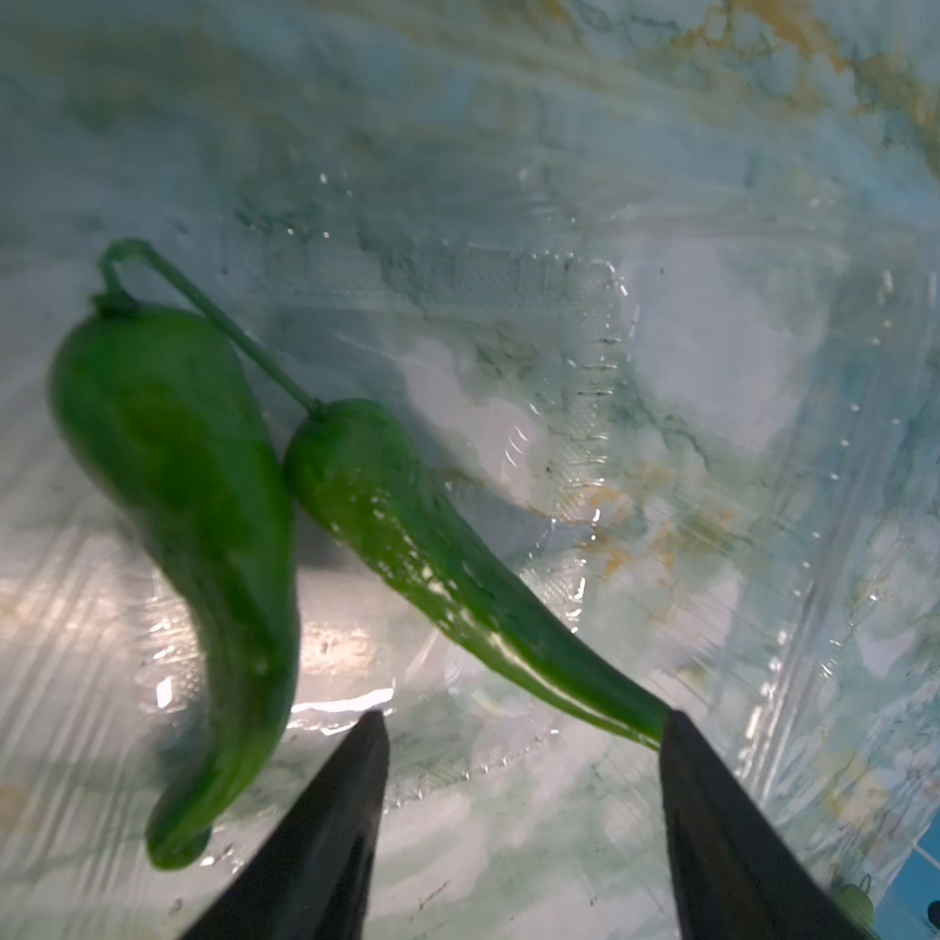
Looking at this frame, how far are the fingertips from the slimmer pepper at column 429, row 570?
The fingertips are 33 millimeters from the slimmer pepper at column 429, row 570.

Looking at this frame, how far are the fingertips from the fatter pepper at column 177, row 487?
The fingertips are 68 millimeters from the fatter pepper at column 177, row 487.

